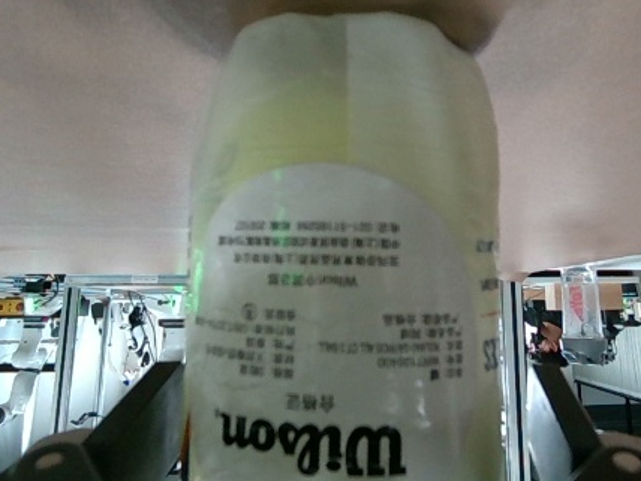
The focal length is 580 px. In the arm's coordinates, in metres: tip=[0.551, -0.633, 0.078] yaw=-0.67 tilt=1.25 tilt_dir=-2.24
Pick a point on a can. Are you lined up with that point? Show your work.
Can: pixel (346, 307)
Going straight down, the gripper lands at: (356, 94)
Error right in the picture ≈ 0.002 m
Error up in the picture ≈ 0.064 m, after correcting for the viewing angle (in raw pixels, the point is below the landing spot)
Picture right, in the arm's axes = (cos(yaw), sin(yaw)) = (cos(-0.67), sin(-0.67)) = (0.784, -0.621)
Picture up, in the arm's axes = (-sin(yaw), cos(yaw)) = (0.621, 0.784)
Move = error right × picture right + error up × picture up = 0.002 × (0.784, -0.621) + 0.064 × (0.621, 0.784) = (0.041, 0.049) m
Target = tip + move = (0.551, -0.633) + (0.041, 0.049) = (0.592, -0.584) m
Distance to move = √(0.041² + 0.049²) = 0.064 m
Lined up (within 0.02 m)? 0.064 ≥ 0.02, so no
